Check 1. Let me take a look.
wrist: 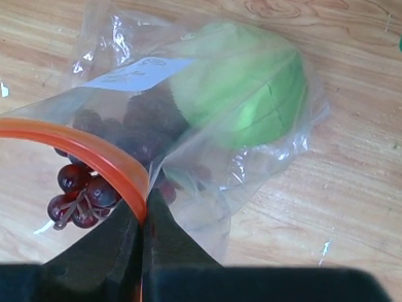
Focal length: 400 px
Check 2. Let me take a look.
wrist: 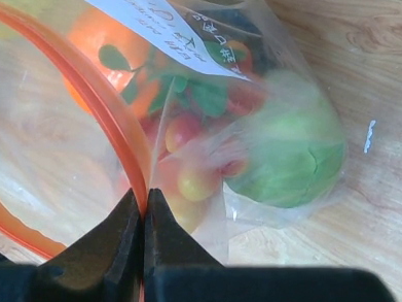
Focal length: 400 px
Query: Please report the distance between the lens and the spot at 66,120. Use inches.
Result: 16.0 inches
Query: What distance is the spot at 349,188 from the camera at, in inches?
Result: 12.8 inches
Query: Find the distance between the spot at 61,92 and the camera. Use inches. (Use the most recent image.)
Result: 15.9 inches
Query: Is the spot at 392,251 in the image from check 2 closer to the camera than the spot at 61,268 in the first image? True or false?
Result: false
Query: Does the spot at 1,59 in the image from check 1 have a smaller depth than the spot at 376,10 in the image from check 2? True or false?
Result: false
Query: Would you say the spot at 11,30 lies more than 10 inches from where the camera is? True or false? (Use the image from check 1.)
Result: true
